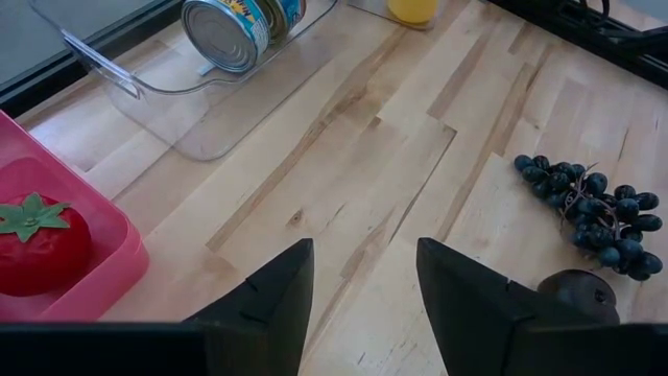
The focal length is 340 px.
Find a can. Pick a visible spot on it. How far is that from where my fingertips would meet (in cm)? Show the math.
Where the fingertips would meet: pixel (368, 250), depth ≈ 11.0 cm
Can: pixel (225, 26), depth ≈ 32.4 cm
Ahead = object depth − fingertip depth = 32.4 − 11.0 = 21.4 cm
Right of the fingertips ≈ -11.7 cm
Down from the fingertips ≈ -17.8 cm
Total distance = √(ahead² + right² + down²) = √(21.4² + (-11.7)² + (-17.8)²) = 30.2 cm
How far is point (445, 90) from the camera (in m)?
0.421
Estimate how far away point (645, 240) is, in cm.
35.5
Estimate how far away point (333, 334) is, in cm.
27.0
